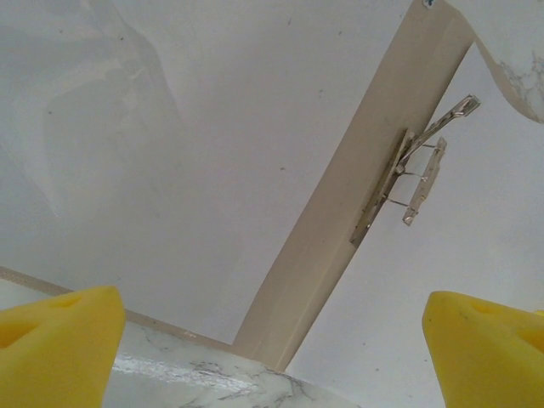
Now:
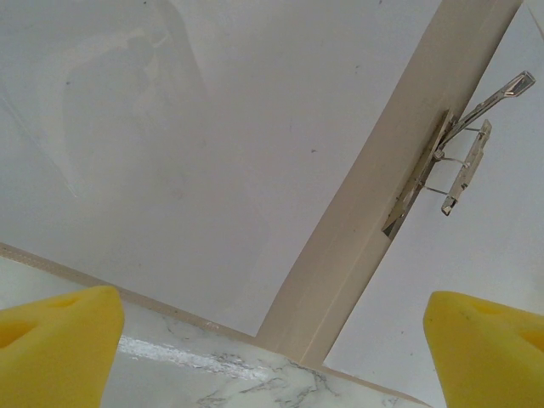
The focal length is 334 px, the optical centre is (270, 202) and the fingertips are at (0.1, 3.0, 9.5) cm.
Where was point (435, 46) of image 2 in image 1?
[393, 71]
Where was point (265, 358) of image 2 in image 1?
[242, 365]
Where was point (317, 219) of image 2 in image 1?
[287, 231]
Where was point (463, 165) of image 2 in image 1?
[422, 179]
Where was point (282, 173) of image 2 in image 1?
[253, 190]
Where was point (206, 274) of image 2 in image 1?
[183, 286]
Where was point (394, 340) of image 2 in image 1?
[354, 351]
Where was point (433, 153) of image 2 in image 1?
[395, 168]
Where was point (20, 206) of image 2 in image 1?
[4, 226]
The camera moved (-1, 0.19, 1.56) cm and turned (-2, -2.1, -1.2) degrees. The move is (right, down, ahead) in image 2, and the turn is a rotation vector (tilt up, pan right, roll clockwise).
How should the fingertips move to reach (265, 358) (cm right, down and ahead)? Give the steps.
In image 1: (242, 365)
Lens distortion: small
Without the rotation = (242, 365) rotated by (2, 2.1, 1.2) degrees = (251, 350)
Shift in x = 251 - 265 = -14 px
Pixels from centre = 251 - 270 = -19 px
Depth = (focal length · move right - pixels from centre · move ahead) / shift = (334 · (-1) - (-19) · 1.56) / (-14) = (-334 - (-29.64)) / (-14) = -304.36 / (-14) = 21.7 cm
Right of the camera = (x - centre x) · depth / focal length = (265 - 270) · 21.7 / 334 = -0.3 cm
Down from the camera = (y - centre y) · depth / focal length = (358 - 202) · 21.7 / 334 = 10.1 cm
From the fingertips = (right, down, depth) - fingertips = (-0.3, 10.1, 21.7) - (0.1, 3.0, 9.5) = (-0.4, 7.1, 12.2) cm
Is that point where the fingertips would close? no
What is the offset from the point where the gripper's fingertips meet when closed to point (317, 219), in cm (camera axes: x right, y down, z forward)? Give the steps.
In image 1: (287, 231)
Lens distortion: small
Without the rotation = (287, 231) rotated by (2, 2.1, 1.2) degrees = (299, 220)
Shift in x = 299 - 317 = -18 px
Pixels from centre = 299 - 270 = 29 px
Depth = (focal length · move right - pixels from centre · move ahead) / shift = (334 · (-1) - 29 · 1.56) / (-18) = (-334 - 45.24) / (-18) = -379.24 / (-18) = 21.1 cm
Right of the camera = (x - centre x) · depth / focal length = (317 - 270) · 21.1 / 334 = 3.0 cm
Down from the camera = (y - centre y) · depth / focal length = (219 - 202) · 21.1 / 334 = 1.1 cm
From the fingertips = (right, down, depth) - fingertips = (3.0, 1.1, 21.1) - (0.1, 3.0, 9.5) = (2.9, -1.9, 11.6) cm
Is that point where the fingertips would close? no
